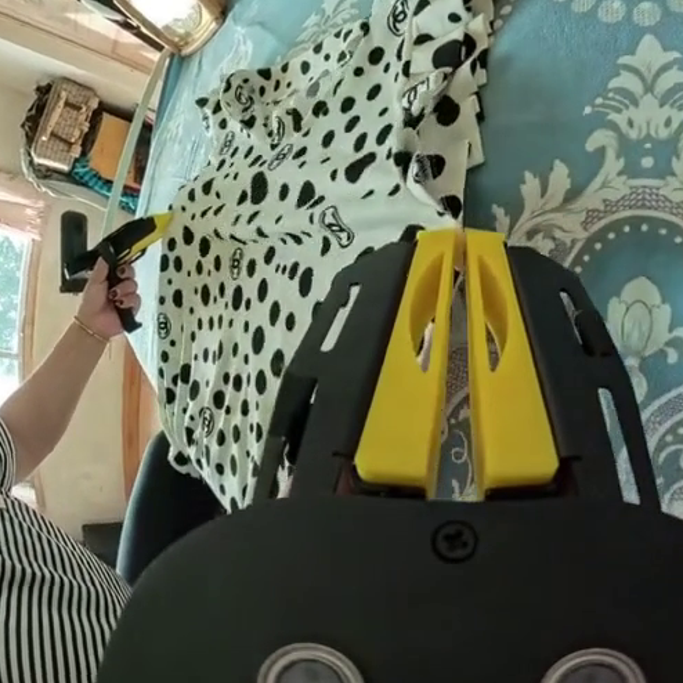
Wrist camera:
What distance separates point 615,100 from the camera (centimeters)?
The estimated depth of point 615,100 from the camera is 14.2 cm.
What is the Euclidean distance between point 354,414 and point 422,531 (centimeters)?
The estimated distance from point 422,531 to point 354,414 is 2.7 cm.
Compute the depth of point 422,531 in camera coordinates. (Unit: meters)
Point 422,531 lies at roughly 0.053 m from the camera.
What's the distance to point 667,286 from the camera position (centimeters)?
Point 667,286 lies at roughly 13.3 cm from the camera.
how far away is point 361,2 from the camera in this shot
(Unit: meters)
The camera is separated from point 361,2 by 0.335 m.
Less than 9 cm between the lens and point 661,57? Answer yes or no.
No.
